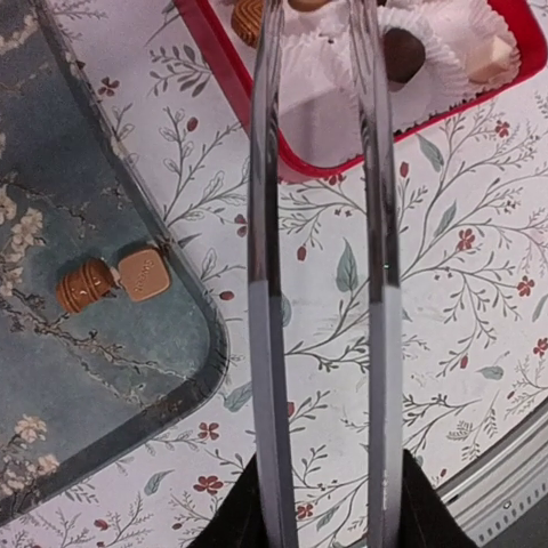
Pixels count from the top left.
If the robot turns its camera a little to the left, does the tan square move toward the middle of the view?
A: yes
B: no
Answer: A
Suppose the image is cut down the middle and the two halves trade places. Would the tan square then sit in the right-hand half?
A: no
B: yes
Answer: B
